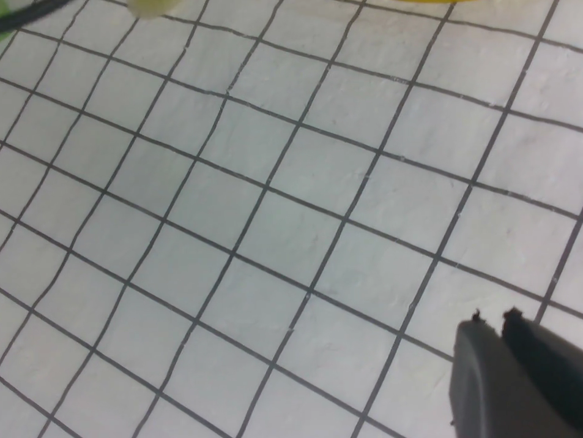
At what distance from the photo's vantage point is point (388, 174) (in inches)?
11.16

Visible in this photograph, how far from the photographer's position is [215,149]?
1.056 feet

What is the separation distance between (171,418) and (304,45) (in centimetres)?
21.8

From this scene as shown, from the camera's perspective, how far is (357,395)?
25.2 cm

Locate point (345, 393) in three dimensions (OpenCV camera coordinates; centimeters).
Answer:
(2.5, 8.0, 25.4)

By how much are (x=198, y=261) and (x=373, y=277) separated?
96mm

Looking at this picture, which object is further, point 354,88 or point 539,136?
point 354,88

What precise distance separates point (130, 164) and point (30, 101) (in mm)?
105

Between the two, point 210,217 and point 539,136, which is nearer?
point 539,136

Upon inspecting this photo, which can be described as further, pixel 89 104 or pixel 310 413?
pixel 89 104

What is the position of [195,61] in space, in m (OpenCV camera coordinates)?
(-0.060, -0.098, 0.348)

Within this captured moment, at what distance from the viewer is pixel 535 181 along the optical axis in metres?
0.26

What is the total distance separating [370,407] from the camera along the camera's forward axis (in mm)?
249

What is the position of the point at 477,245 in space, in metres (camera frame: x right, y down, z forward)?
(0.086, 0.012, 0.258)

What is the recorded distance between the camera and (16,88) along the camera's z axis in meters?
0.39

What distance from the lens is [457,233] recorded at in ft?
0.86

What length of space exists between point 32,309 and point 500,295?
0.26 meters

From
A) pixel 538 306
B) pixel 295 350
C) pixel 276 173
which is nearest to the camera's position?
pixel 538 306

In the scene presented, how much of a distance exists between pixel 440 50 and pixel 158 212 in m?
0.18

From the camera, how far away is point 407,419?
242mm

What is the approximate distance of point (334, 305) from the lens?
0.883ft

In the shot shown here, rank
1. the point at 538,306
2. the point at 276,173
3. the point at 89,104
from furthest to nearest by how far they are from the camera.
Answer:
the point at 89,104, the point at 276,173, the point at 538,306

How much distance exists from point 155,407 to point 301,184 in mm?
137
